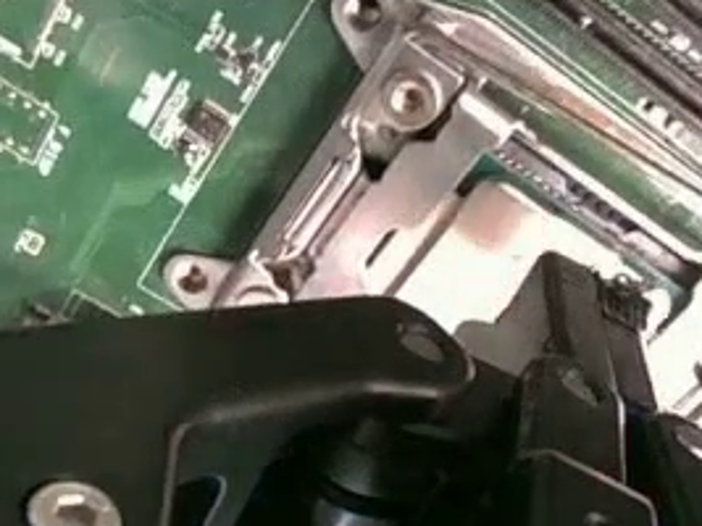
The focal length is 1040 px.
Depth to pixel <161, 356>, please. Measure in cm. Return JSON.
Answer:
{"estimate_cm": 9.4}
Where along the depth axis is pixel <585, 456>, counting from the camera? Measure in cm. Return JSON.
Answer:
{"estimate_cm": 10.5}
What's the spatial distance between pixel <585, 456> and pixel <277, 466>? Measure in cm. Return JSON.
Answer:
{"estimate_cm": 3.2}
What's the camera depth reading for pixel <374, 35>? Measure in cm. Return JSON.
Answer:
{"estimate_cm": 16.0}
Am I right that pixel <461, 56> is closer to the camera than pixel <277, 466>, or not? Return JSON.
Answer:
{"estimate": false}
